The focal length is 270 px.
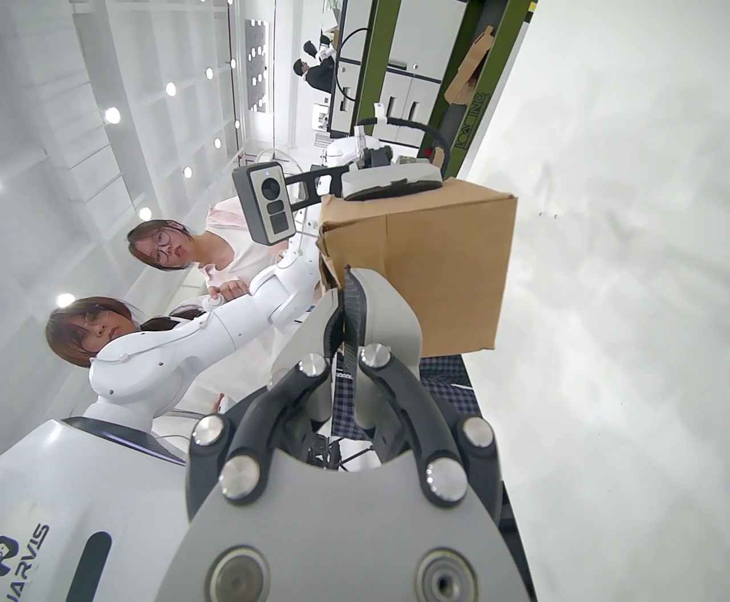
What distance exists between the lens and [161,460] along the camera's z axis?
33.5 cm

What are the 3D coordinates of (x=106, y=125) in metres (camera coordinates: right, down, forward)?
(-3.414, -2.269, 3.511)

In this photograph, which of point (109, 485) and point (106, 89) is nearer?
point (109, 485)

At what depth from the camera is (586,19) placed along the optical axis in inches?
9.29

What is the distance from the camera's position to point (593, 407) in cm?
22.1

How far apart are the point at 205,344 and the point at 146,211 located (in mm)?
5105

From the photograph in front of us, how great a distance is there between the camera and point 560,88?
0.276 meters

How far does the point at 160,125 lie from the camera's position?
414.5 centimetres

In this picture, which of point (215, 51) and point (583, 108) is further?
point (215, 51)

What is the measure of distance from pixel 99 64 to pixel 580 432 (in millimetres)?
5468

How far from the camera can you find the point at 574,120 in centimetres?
25.8

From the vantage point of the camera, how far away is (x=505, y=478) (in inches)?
12.60

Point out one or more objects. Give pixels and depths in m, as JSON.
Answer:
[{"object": "carton", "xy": [444, 268], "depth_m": 0.141}]

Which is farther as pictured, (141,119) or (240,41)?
(240,41)

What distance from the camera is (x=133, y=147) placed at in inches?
148.90

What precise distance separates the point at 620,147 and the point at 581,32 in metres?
0.147

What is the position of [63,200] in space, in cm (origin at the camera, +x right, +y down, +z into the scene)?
(-361.5, -111.3, 314.5)

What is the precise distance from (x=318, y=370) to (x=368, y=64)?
0.875 metres
